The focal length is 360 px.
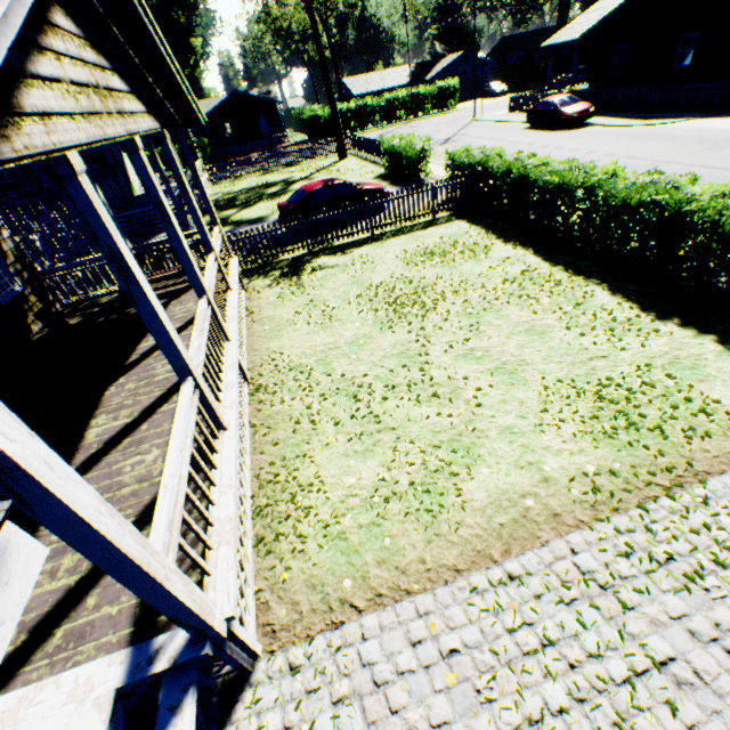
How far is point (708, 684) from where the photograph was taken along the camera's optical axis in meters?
3.13

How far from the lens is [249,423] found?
6.69 meters

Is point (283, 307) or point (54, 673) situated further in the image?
point (283, 307)

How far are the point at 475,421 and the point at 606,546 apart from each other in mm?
2296

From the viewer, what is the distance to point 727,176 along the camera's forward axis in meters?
12.3

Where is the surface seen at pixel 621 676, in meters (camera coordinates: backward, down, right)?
(-3.26, 2.79, 2.29)

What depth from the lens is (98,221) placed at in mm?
3371

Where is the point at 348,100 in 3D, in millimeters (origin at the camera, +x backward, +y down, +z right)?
(-61031, -44152, -2765)

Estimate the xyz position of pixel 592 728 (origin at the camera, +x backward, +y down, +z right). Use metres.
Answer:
(-3.05, 3.03, 1.90)

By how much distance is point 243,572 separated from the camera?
14.2ft

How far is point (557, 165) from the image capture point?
10.5 metres

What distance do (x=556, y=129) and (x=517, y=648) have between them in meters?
30.0

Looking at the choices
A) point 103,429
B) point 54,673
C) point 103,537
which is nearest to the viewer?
point 103,537

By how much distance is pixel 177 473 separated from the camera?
3.36m

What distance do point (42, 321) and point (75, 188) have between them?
558cm

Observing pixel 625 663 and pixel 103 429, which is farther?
pixel 103 429

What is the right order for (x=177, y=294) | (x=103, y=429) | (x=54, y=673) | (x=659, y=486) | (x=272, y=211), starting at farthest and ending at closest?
(x=272, y=211) → (x=177, y=294) → (x=103, y=429) → (x=659, y=486) → (x=54, y=673)

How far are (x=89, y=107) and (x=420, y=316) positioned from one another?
21.6 ft

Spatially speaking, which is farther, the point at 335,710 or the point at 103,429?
the point at 103,429

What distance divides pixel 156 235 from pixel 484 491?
71.5 ft

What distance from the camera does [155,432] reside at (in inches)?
214

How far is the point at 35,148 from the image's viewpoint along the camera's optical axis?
265 centimetres

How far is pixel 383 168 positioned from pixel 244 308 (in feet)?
59.9
